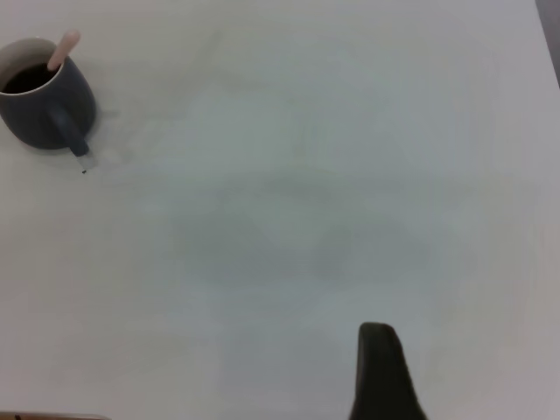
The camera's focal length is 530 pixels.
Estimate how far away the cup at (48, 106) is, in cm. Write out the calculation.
Actual span ≈ 10.4 cm
Edge pixels: (48, 40), (48, 149)
Apparent span = 149 - 40 = 109 px
Distance = focal length · actual span / apparent span = 530 · 10.4 / 109 = 50.6 cm
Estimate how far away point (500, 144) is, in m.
0.556
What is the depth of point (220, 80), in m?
0.597
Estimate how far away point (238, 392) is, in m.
0.442
